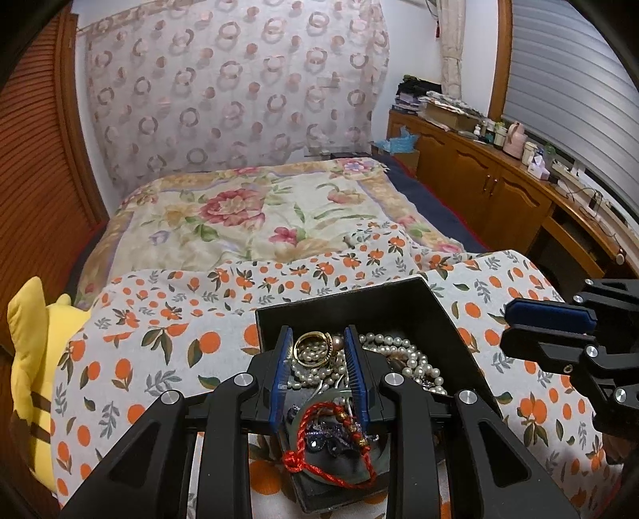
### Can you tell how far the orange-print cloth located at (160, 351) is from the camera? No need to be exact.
0.18 m

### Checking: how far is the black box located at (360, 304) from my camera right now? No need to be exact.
0.18 m

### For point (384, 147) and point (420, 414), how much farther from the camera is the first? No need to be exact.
1.52 m

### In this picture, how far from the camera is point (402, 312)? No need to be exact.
0.20 m

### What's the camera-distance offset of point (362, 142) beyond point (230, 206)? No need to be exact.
0.95 m

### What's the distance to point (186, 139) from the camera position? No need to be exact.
1.40 m

